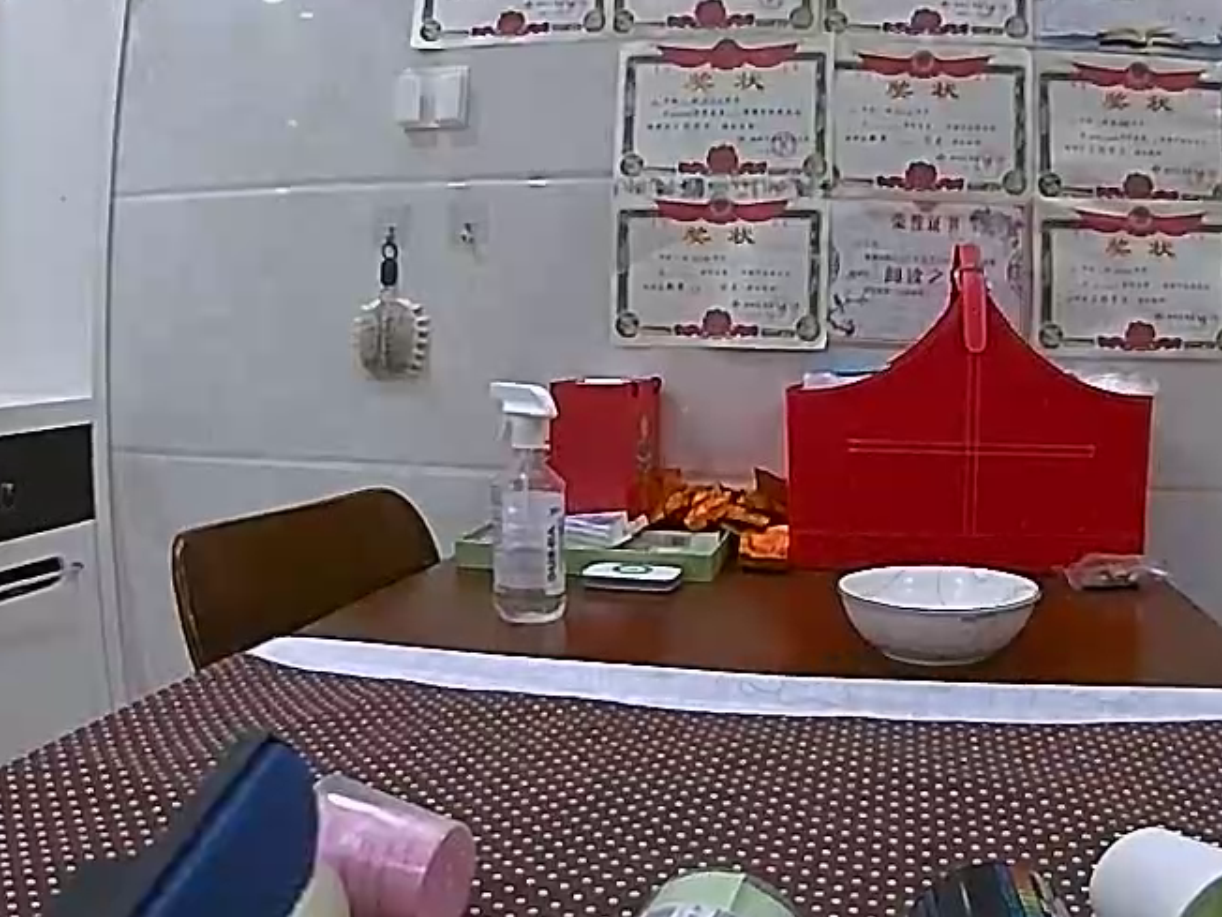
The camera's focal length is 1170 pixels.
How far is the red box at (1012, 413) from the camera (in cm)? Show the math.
Actual span ≈ 41.5 cm
Edges: (784, 405), (1151, 419)
Span in pixels = √((1151 − 784)² + (419 − 405)²) = 367 px
Distance from the camera = focal length × actual span ÷ span in pixels = 1170 × 41.5 ÷ 367 = 132.3 cm
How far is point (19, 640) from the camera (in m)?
1.37
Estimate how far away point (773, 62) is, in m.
1.47
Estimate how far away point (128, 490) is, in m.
1.60
